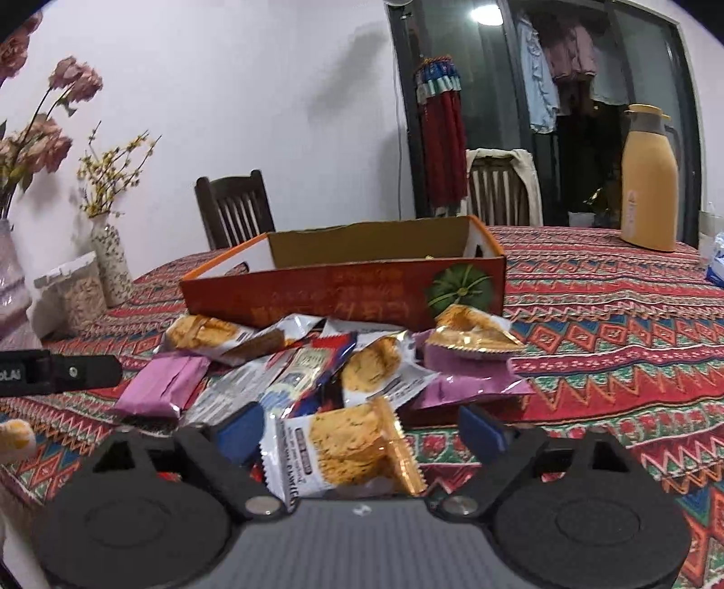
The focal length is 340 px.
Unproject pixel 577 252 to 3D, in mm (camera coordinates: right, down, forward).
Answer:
(376, -132, 495)

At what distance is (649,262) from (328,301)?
0.555m

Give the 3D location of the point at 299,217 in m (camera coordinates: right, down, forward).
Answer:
(-0.342, -0.590, 1.726)

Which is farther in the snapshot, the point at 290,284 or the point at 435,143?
the point at 435,143

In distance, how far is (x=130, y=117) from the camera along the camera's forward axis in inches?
23.80

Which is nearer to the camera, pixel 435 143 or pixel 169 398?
pixel 169 398

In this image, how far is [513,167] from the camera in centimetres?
147.0

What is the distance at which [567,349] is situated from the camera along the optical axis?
24.9 cm

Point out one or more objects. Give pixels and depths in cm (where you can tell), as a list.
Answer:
- biscuit packet (348, 446)
- orange box (343, 290): 29.5 cm
- patterned tablecloth (610, 326): 26.6 cm
- yellow flask (650, 181)

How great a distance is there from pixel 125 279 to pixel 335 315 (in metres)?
0.533

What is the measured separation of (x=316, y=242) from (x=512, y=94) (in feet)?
6.599

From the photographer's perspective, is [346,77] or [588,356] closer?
[588,356]

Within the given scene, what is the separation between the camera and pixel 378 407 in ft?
0.465

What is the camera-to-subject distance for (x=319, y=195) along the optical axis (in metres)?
1.975

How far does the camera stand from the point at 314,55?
1.576 m

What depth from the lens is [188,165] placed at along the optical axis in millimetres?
881

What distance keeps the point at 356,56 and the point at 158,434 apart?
7.237ft

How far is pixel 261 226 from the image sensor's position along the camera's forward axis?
4.221 ft
